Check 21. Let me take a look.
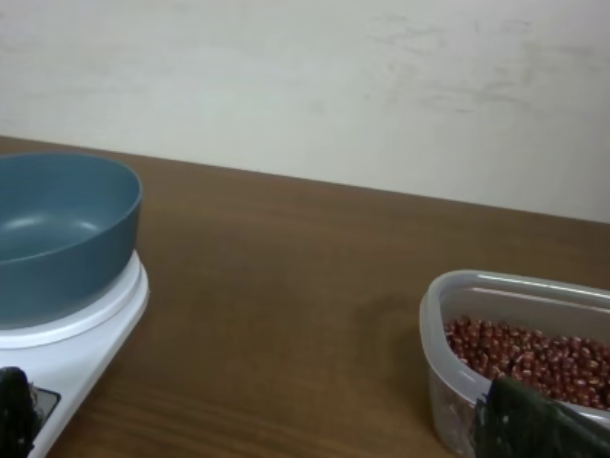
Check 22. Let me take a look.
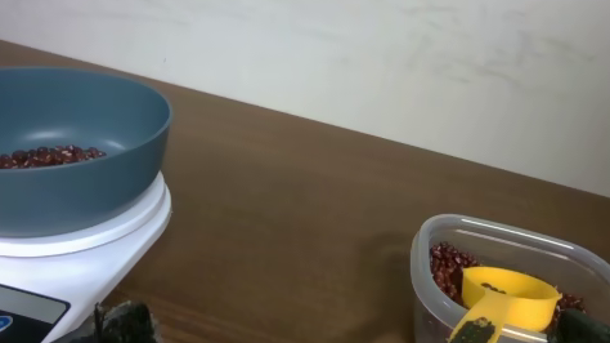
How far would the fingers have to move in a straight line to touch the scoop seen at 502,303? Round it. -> Around 8 inches.
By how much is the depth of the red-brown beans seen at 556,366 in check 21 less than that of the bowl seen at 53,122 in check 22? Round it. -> 2 inches.
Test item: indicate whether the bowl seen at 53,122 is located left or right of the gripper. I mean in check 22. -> Left.
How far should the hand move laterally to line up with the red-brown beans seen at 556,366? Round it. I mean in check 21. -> Right 7 inches.
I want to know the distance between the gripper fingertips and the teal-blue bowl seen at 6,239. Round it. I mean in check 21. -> Around 14 inches.
